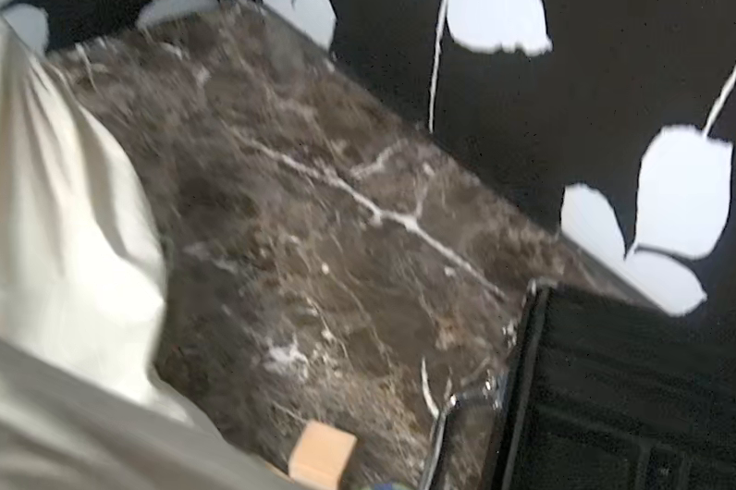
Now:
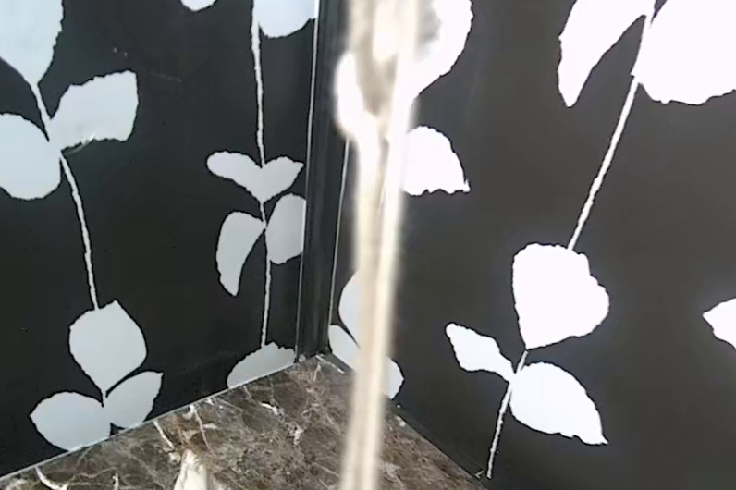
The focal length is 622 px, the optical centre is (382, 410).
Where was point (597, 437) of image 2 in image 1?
[542, 42]
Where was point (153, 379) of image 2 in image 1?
[37, 19]
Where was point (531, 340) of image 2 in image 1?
out of view
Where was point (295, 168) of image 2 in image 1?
out of view
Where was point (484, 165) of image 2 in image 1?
out of view
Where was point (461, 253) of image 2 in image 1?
out of view
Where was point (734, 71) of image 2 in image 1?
out of view
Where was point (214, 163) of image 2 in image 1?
out of view
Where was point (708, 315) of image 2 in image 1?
out of view
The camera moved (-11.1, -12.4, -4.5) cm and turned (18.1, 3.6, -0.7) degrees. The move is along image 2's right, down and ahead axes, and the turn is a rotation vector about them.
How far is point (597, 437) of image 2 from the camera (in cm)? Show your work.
Match in image 1: (542, 42)
Lens distortion: small, but non-square pixels can throw off triangulation
Depth ≈ 58.8 cm
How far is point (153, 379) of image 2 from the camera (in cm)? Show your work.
Match in image 1: (37, 19)
Lens distortion: small, but non-square pixels can throw off triangulation
Depth ≈ 70.5 cm
